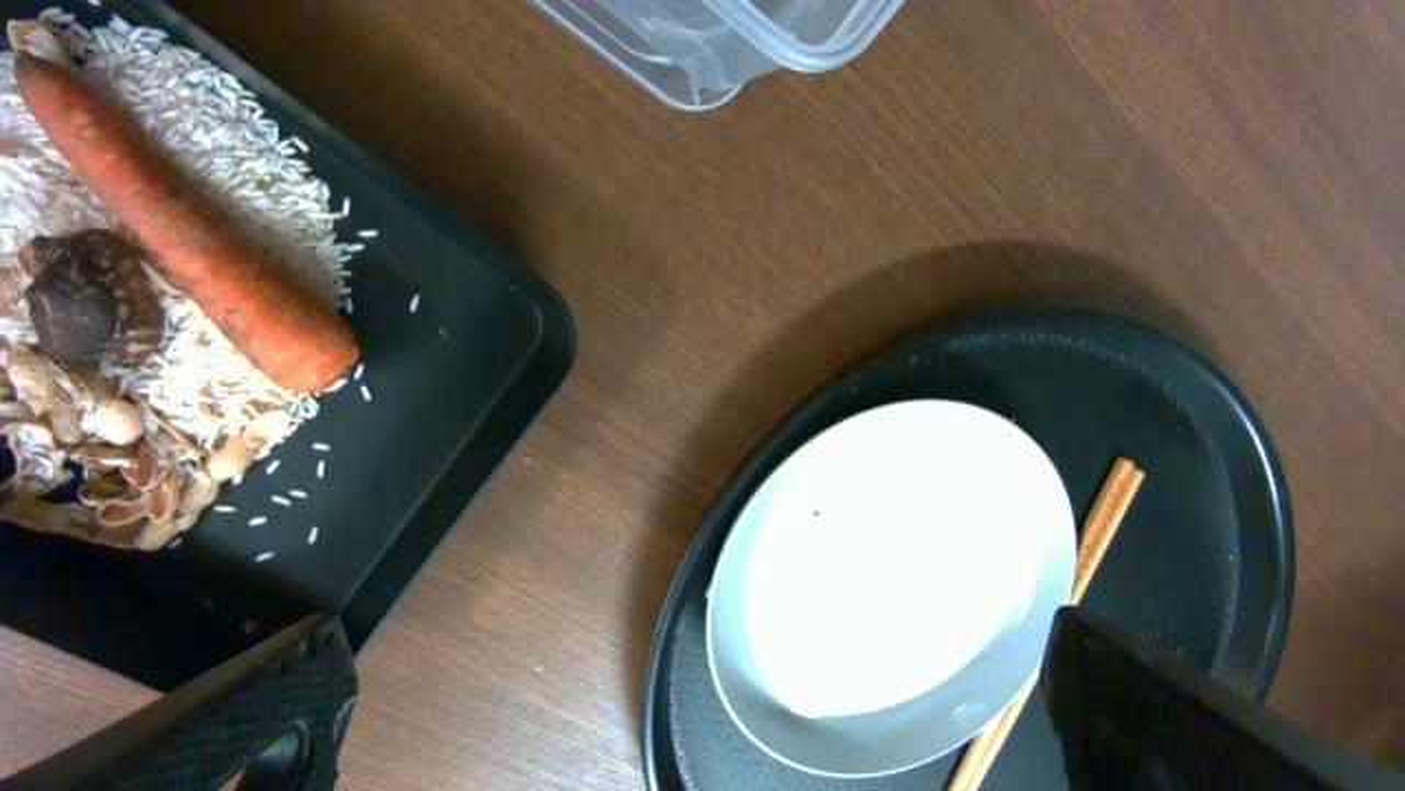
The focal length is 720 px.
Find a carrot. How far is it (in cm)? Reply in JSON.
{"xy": [279, 326], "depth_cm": 22.6}
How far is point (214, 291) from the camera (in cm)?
22.2
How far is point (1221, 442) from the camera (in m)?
0.370
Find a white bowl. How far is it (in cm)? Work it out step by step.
Pixel: (894, 572)
Endpoints: (745, 733), (1034, 444)
Apparent span = √((1034 − 745)² + (733 − 444)²) = 409 px
Real span ≈ 19.0 cm
Depth = focal length × real span ÷ apparent span = 720 × 19.0 ÷ 409 = 33.4 cm
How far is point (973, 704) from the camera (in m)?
0.359
